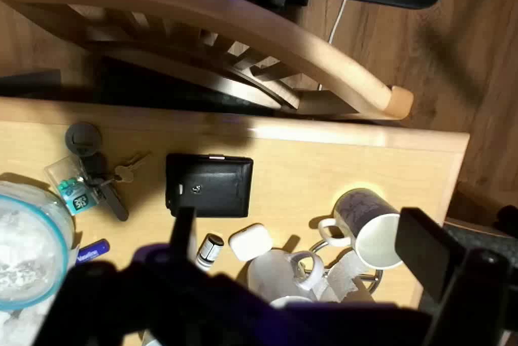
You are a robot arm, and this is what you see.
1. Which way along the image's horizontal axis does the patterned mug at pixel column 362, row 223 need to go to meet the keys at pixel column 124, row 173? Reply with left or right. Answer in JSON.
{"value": "left"}
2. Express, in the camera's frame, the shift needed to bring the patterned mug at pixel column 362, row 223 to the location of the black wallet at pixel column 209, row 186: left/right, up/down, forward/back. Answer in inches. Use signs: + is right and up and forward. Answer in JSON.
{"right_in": -7.7, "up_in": 1.8, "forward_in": 1.2}
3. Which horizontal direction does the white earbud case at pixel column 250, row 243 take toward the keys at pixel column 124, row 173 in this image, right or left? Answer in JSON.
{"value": "left"}
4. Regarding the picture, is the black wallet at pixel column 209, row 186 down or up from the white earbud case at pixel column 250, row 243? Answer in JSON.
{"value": "up"}
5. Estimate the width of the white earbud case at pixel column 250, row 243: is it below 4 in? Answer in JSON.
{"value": true}
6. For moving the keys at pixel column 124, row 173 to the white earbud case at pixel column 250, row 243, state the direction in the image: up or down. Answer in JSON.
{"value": "down"}
